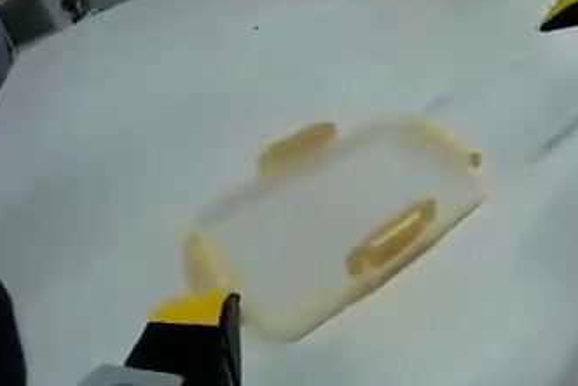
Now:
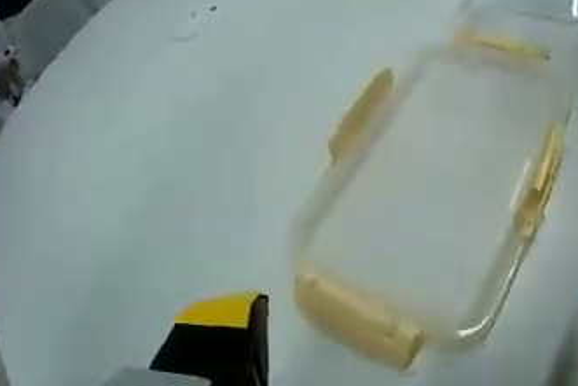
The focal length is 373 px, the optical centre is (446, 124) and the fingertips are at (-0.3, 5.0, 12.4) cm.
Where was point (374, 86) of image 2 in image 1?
[312, 130]
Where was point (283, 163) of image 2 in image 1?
[230, 162]
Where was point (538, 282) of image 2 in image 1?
[366, 322]
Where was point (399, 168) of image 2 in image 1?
[305, 200]
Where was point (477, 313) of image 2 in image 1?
[297, 323]
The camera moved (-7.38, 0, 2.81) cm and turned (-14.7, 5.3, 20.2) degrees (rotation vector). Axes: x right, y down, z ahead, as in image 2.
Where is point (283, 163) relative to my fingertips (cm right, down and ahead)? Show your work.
In image 1: (230, 162)
Lens distortion: too large to triangulate
Estimated depth ≈ 22.0 cm
Right of the camera ≈ -10.3 cm
Down from the camera ≈ 2.5 cm
From the fingertips = (right, down, depth) − fingertips = (-10.3, 2.5, 22.0) − (-0.3, 5.0, 12.4) = (-10.0, -2.5, 9.6) cm
Between the fingers? no
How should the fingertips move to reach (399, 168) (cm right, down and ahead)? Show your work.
In image 1: (305, 200)
Lens distortion: small
Without the rotation = (305, 200) rotated by (14.7, -5.3, -20.2) degrees = (289, 156)
Disparity in x = 289 − 399 = -110 px
Pixels from centre = 289 − 446 = -157 px
Depth = (focal length × move right − pixels from centre × move ahead) ÷ disparity = (373 × (-7.38) − (-157) × 2.81) ÷ (-110) = (-2752.74 − (-441.17)) ÷ (-110) = -2311.57 ÷ (-110) = 21.0 cm
Right of the camera = (x − centre x) × depth ÷ focal length = (399 − 446) × 21.0 ÷ 373 = -2.6 cm
Down from the camera = (y − centre y) × depth ÷ focal length = (168 − 124) × 21.0 ÷ 373 = 2.5 cm
From the fingertips = (right, down, depth) − fingertips = (-2.6, 2.5, 21.0) − (-0.3, 5.0, 12.4) = (-2.3, -2.5, 8.6) cm
Between the fingers? no
